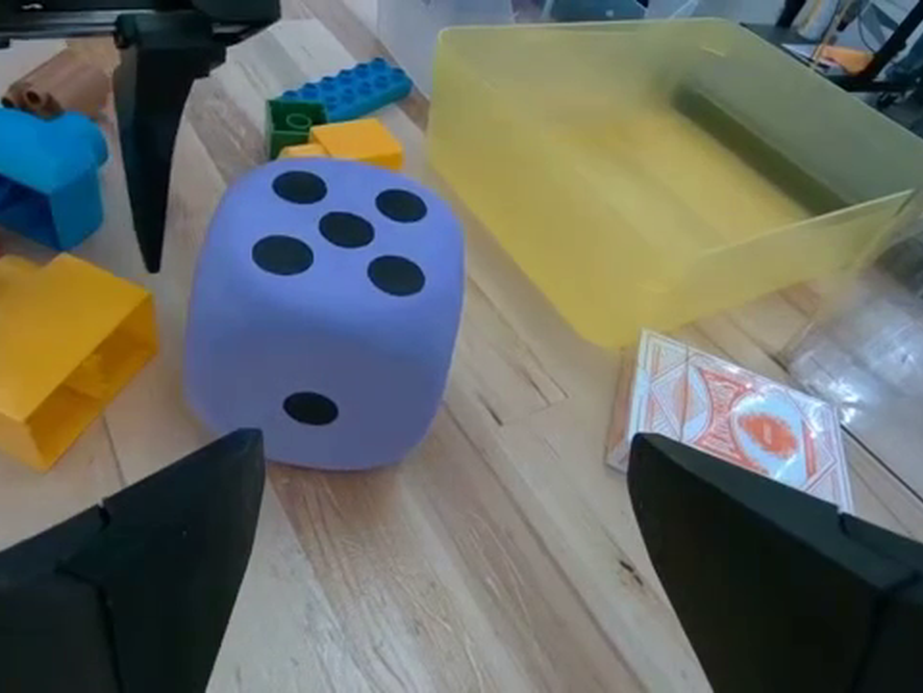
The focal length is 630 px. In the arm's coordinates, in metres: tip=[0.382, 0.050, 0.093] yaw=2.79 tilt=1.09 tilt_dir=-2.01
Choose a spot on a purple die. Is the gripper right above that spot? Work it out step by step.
Purple die: pixel (324, 316)
Spot straight below the gripper: (366, 643)
Error right in the picture ≈ -0.025 m
Error up in the picture ≈ 0.059 m
Picture right, in the arm's axes = (cos(yaw), sin(yaw)) = (cos(2.79), sin(2.79)) = (-0.939, 0.344)
Picture up, in the arm's axes = (-sin(yaw), cos(yaw)) = (-0.344, -0.939)
Move = error right * picture right + error up * picture up = -0.025 * (-0.939, 0.344) + 0.059 * (-0.344, -0.939) = (0.003, -0.064) m
Goal = tip + move = (0.382, 0.050) + (0.003, -0.064) = (0.385, -0.014) m
Distance to move = sqrt(0.003^2 + (-0.064)^2) = 0.064 m
Lined up (within 0.02 m)? 0.064 >= 0.02, so no
